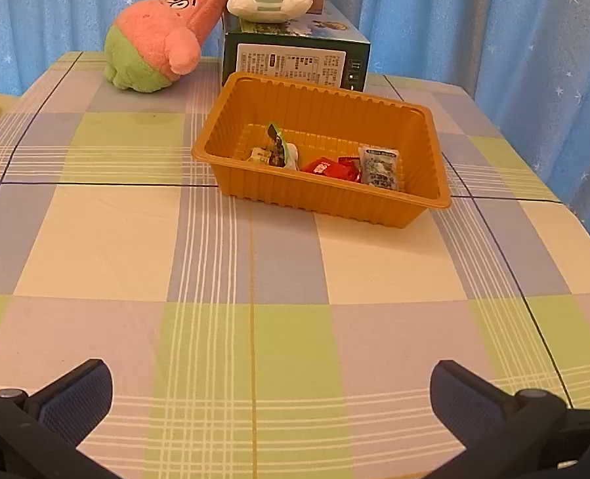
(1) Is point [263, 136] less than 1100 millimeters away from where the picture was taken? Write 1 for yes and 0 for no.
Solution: 1
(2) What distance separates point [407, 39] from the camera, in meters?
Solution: 0.975 meters
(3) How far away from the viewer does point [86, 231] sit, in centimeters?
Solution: 47.0 centimeters
